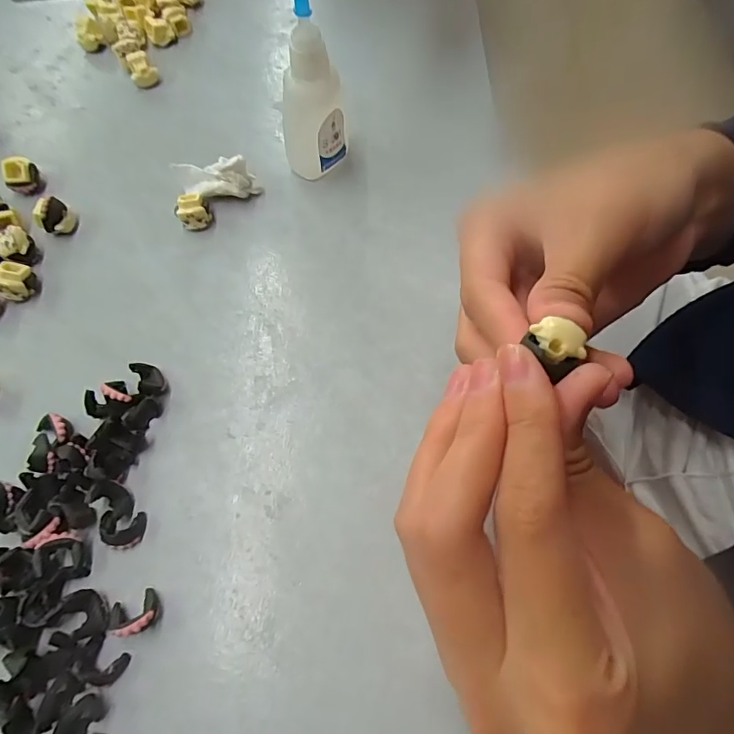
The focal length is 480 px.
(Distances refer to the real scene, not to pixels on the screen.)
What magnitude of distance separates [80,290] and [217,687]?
0.182 m

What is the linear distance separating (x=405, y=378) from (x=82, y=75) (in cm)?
27.1

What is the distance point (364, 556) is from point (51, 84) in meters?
0.322

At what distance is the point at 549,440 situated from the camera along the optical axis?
11.3 centimetres

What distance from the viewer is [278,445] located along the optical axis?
19.8 cm

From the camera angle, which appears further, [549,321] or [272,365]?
[272,365]

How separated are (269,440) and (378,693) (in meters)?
0.099

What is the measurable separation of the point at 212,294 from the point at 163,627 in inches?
5.51

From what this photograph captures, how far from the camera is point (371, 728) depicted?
0.159m

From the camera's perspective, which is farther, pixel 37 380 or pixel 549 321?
pixel 37 380

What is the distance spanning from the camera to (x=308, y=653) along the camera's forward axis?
168 millimetres

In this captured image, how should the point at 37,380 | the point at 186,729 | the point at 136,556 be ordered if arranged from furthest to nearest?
the point at 37,380 → the point at 136,556 → the point at 186,729

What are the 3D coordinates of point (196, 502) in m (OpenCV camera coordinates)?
(-0.067, 0.054, 0.188)

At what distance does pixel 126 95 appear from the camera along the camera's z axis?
11.01 inches

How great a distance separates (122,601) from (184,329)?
113mm

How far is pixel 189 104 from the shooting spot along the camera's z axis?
27.7 centimetres

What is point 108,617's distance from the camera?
170mm

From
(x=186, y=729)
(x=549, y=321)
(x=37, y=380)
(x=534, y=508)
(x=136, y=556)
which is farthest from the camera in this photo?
(x=37, y=380)

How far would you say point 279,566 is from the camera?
179 millimetres

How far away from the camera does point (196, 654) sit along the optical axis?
6.60 inches

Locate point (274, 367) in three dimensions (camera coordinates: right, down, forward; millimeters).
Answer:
(-41, 0, 212)

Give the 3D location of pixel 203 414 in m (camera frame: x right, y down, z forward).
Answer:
(-0.070, 0.020, 0.202)

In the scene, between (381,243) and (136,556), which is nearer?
(136,556)
